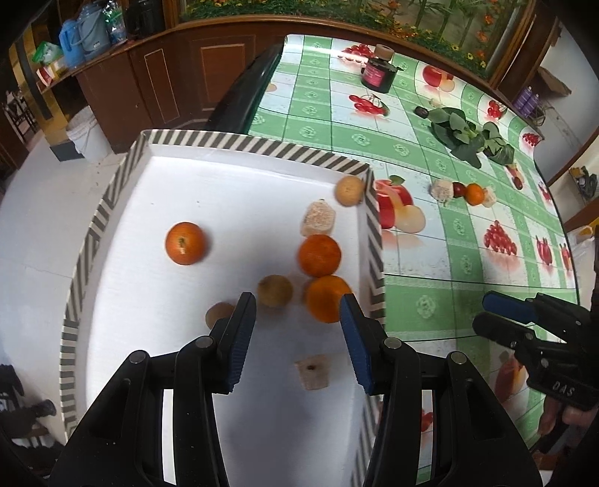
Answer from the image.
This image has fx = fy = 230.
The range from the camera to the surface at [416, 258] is 207 mm.
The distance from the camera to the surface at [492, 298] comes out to 140 mm.
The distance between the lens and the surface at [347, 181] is 201 mm.
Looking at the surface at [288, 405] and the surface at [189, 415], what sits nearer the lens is the surface at [189, 415].
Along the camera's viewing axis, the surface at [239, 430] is 123 mm out.
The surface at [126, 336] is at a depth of 131 mm.
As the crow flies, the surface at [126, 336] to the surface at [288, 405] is 133 mm.
